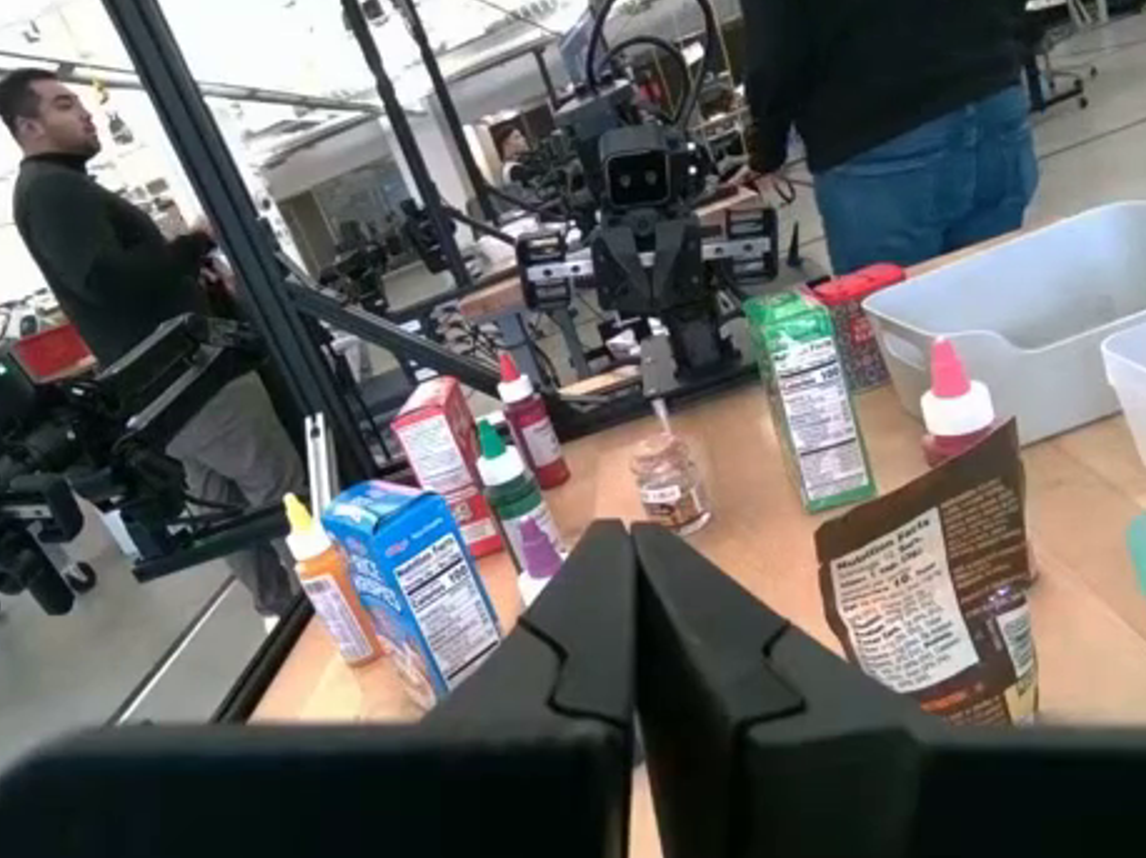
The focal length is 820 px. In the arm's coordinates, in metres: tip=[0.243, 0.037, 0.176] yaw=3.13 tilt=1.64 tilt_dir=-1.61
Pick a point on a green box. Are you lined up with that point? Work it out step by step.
Green box: at (791, 323)
Spot straight below the gripper: below the picture
Error right in the picture ≈ 0.101 m
Error up in the picture ≈ 0.350 m
Picture right, in the arm's axes = (cos(yaw), sin(yaw)) = (cos(3.13), sin(3.13)) = (-1.000, 0.012)
Picture up, in the arm's axes = (-sin(yaw), cos(yaw)) = (-0.012, -1.000)
Move = error right × picture right + error up × picture up = 0.101 × (-1.000, 0.012) + 0.350 × (-0.012, -1.000) = (-0.105, -0.349) m
Goal = tip + move = (0.243, 0.037) + (-0.105, -0.349) = (0.138, -0.312) m
Distance to move = √((-0.105)² + (-0.349)²) = 0.364 m
Lined up (within 0.02 m)? 0.364 ≥ 0.02, so no
